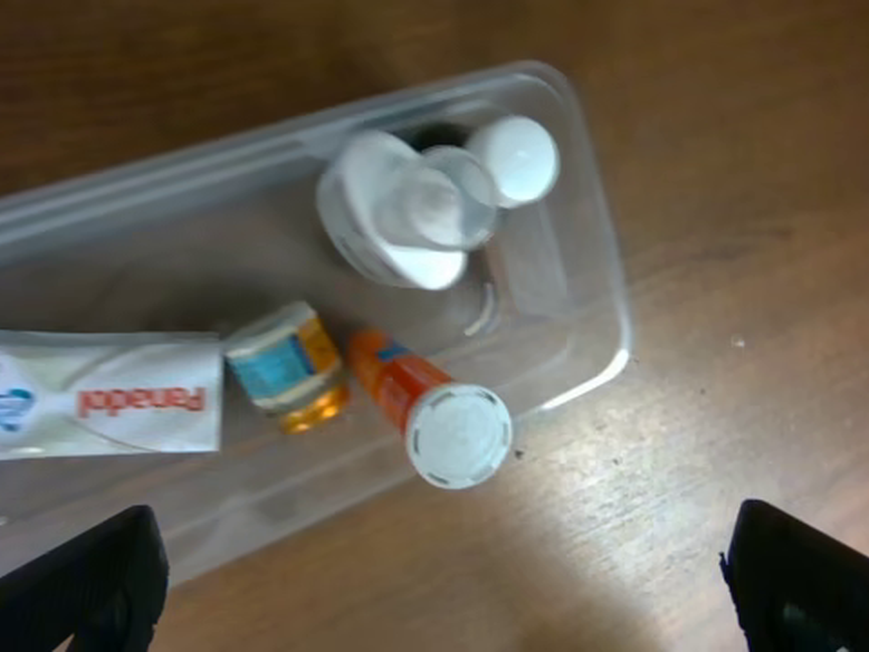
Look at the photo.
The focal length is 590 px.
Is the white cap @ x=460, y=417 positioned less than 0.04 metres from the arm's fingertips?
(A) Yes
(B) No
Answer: (B)
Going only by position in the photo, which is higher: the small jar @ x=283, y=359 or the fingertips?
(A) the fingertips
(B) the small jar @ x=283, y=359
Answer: (B)
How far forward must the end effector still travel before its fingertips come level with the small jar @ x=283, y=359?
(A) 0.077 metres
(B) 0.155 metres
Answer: (B)
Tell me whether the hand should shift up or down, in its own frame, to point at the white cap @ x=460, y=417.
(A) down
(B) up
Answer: (A)
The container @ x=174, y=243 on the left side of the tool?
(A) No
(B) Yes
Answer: (B)
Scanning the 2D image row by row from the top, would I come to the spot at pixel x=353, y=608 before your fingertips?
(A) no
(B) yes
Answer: (A)
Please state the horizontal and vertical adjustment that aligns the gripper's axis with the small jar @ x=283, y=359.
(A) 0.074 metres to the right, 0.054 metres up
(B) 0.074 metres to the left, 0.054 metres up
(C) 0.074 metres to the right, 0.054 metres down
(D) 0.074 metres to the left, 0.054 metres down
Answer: (D)
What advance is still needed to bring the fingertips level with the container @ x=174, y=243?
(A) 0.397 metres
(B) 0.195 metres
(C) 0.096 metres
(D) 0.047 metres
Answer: (B)
